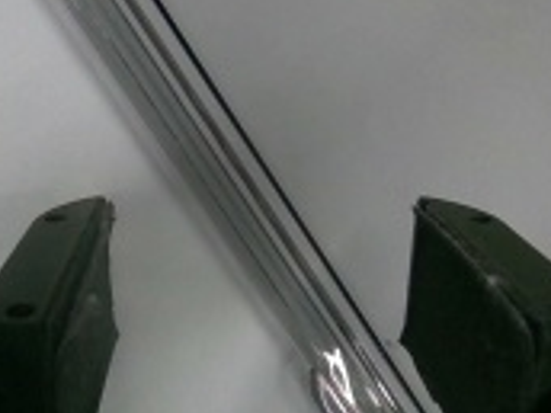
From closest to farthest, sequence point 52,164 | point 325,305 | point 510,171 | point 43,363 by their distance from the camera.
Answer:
point 43,363
point 52,164
point 325,305
point 510,171

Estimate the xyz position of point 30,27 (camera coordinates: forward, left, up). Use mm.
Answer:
(103, 38, 28)

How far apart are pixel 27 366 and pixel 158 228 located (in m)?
0.05

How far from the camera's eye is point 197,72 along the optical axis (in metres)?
0.12

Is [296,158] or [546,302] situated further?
[296,158]

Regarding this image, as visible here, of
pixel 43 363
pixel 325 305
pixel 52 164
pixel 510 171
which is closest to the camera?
pixel 43 363

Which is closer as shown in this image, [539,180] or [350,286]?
[350,286]

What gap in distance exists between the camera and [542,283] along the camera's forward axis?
76 mm

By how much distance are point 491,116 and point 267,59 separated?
0.187 ft

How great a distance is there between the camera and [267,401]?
0.12 metres

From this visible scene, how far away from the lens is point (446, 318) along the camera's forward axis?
0.09 meters

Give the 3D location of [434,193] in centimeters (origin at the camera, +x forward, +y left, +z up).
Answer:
(14.4, -3.1, 0.3)

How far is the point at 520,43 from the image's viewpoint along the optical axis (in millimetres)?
163

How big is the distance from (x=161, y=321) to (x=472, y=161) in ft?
0.25

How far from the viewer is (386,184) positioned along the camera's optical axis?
137mm

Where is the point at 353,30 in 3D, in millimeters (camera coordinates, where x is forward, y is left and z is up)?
(137, -15, 34)

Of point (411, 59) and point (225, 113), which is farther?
point (411, 59)

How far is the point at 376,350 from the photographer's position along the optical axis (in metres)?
0.13

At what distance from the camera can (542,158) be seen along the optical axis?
16.3 centimetres

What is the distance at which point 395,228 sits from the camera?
13.7 centimetres

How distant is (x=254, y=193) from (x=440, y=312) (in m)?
0.04

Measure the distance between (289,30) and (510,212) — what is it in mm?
64
